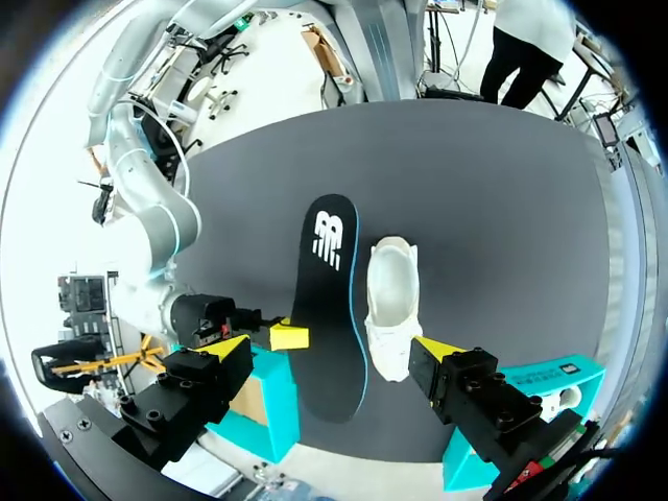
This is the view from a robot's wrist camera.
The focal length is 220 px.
closest to cam between the surface at (240,116) and the surface at (522,249)? Answer in a sentence.
I'd say the surface at (522,249).

How far off is the surface at (306,377) from whoever took this picture? A rough figure will do. Answer in a sentence.
The camera is 0.22 meters from the surface at (306,377).

How far is the surface at (293,93) from me, looking through this camera? A rough figure will do. Answer in a sentence.
Its depth is about 1.49 meters.

